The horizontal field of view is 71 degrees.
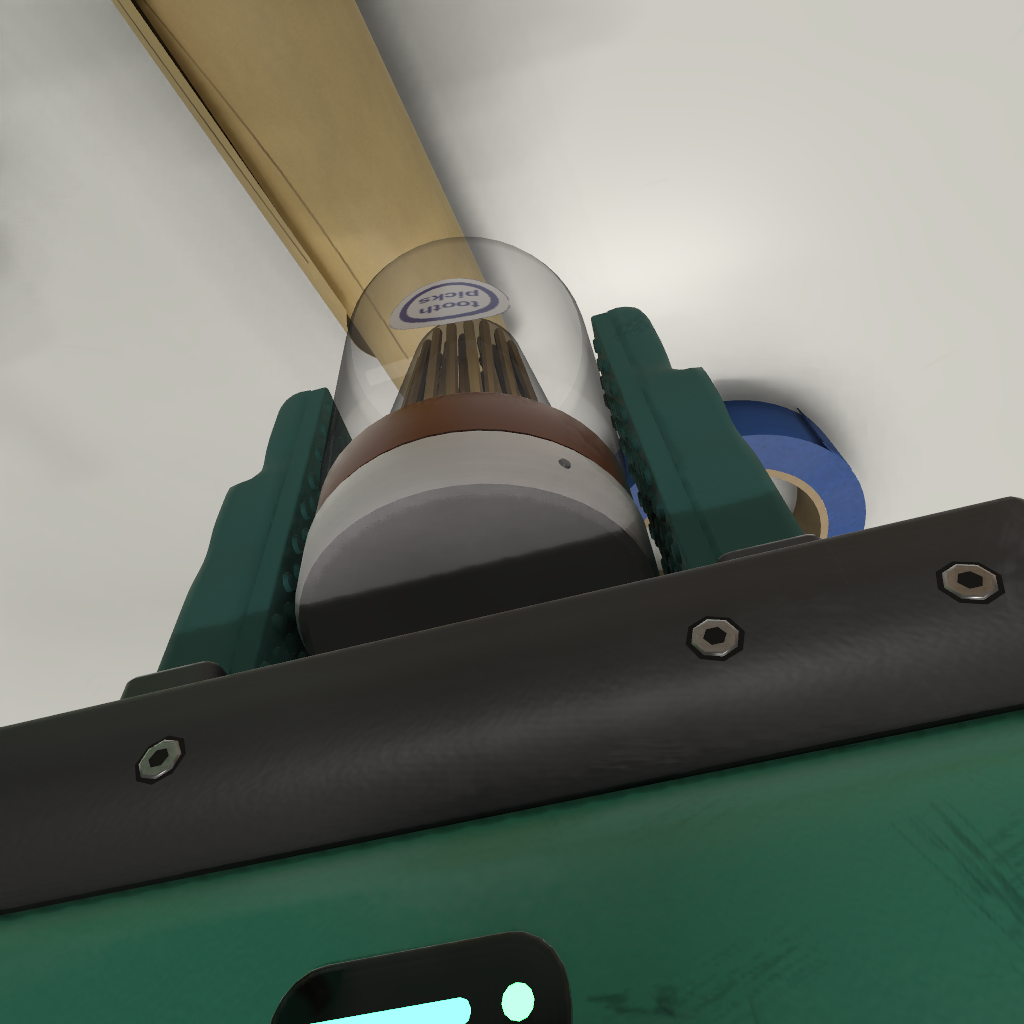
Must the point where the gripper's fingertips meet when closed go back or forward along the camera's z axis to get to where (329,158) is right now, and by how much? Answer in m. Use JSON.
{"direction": "forward", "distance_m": 0.027}

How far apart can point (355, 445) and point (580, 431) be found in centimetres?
3.2

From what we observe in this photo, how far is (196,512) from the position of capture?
294 millimetres

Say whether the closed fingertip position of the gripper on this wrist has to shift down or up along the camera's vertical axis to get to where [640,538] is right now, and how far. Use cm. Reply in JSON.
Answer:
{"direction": "down", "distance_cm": 2.8}

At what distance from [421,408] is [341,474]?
1.4 cm

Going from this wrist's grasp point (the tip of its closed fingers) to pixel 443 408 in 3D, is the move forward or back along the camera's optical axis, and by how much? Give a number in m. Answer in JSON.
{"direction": "back", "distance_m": 0.053}

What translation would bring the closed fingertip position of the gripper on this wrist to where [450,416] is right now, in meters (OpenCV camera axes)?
(0.001, 0.012, -0.055)

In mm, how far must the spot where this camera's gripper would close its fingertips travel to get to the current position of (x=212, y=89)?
100

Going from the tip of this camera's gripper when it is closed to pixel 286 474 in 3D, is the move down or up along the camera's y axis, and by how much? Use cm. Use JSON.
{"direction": "down", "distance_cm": 1.9}

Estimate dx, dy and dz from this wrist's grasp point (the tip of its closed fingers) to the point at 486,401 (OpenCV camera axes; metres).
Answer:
(0.005, 0.010, -0.052)

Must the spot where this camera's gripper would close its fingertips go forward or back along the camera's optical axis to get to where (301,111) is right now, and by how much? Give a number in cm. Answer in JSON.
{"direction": "forward", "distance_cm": 2.0}

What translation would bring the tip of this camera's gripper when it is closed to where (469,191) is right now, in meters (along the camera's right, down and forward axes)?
(-0.004, -0.075, 0.074)

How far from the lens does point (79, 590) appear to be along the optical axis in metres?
0.316

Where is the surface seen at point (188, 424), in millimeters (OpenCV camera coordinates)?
(-121, -33, 269)

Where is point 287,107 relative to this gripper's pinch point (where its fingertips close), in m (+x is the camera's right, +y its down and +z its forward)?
(-0.044, -0.070, 0.019)

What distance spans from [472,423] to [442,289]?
43 millimetres

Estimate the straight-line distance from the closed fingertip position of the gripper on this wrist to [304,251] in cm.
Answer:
7.6

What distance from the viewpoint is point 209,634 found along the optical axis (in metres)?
0.095

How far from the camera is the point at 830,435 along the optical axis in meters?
0.294

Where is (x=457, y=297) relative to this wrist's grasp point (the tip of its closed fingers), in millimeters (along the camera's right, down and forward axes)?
(0, -12, -28)
